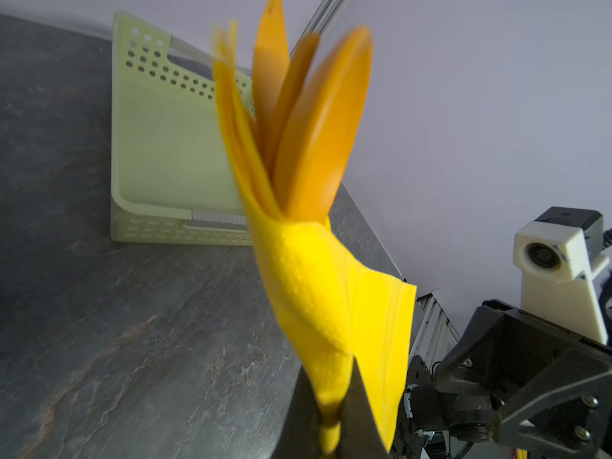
point-to-point distance the surface at (145, 25)–the surface at (399, 98) = 50.7 centimeters.
estimated depth of the surface at (363, 219) = 66.7 centimeters.
lens-to-surface at (360, 23) distance = 61.9 centimeters.
the surface at (70, 72) depth (from camera) = 36.2 centimeters.
sensor-to-surface at (399, 98) distance = 60.5 centimeters.
camera distance difference the surface at (145, 25) vs the surface at (528, 445) = 22.4 centimeters.
camera range to the surface at (136, 105) = 39.5 centimeters.
3D distance between the surface at (363, 219) and the surface at (360, 23) = 45.2 centimeters.
